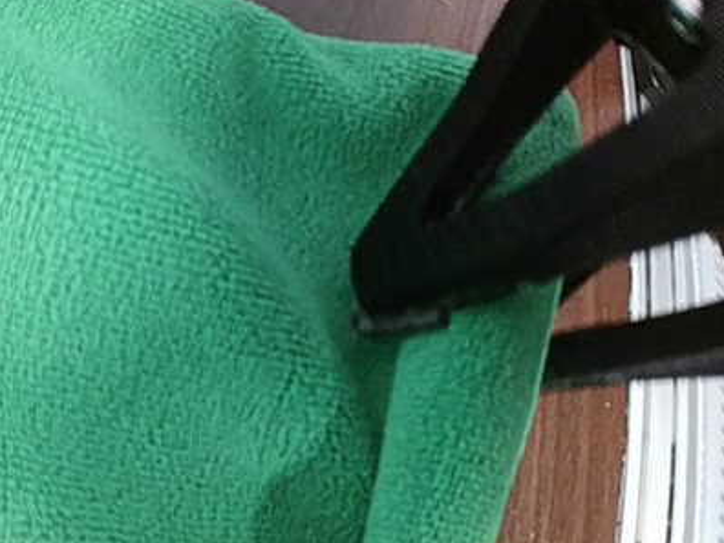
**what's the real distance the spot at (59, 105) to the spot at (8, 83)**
about 8 millimeters

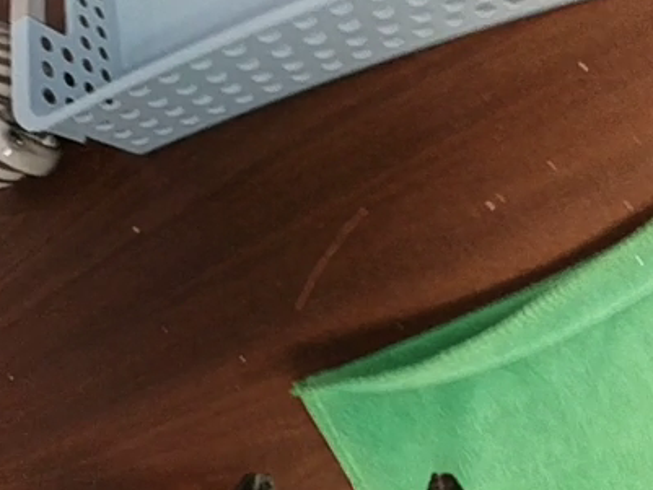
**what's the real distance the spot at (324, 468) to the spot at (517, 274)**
about 125 millimeters

